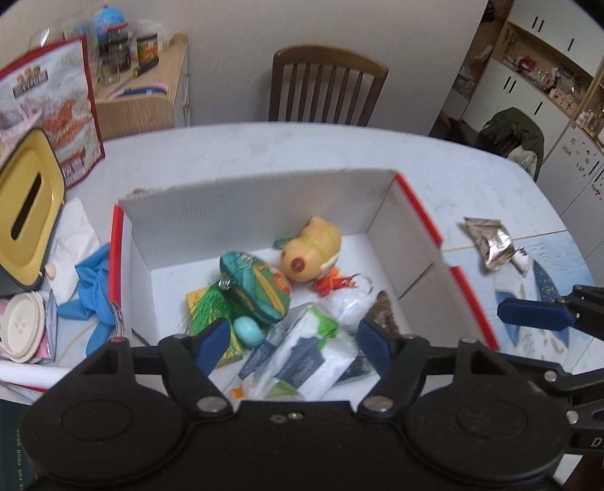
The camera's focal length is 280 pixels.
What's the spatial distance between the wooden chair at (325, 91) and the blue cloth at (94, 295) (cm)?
about 116.9 centimetres
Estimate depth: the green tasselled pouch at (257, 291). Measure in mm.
about 245 millimetres
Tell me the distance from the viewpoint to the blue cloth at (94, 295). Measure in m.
about 0.227 metres
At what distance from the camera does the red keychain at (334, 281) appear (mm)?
about 310 millimetres
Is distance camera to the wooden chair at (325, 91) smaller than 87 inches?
yes
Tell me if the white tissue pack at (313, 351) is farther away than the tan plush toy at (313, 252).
no
